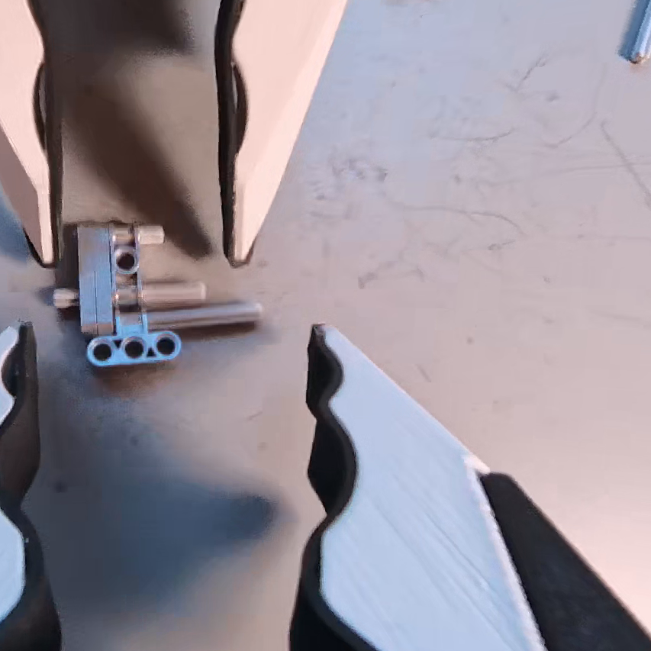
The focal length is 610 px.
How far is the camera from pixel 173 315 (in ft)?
0.516

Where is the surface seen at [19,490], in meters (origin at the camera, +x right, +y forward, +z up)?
(-0.055, 0.097, -0.029)

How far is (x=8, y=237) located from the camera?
154 millimetres

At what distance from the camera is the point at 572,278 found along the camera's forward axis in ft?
0.639

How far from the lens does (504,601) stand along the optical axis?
3.02 inches

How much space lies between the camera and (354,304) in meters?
0.176

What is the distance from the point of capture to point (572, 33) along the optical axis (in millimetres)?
219

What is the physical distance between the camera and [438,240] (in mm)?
188

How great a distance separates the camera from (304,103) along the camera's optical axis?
0.143 metres

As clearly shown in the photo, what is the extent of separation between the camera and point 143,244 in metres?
0.161
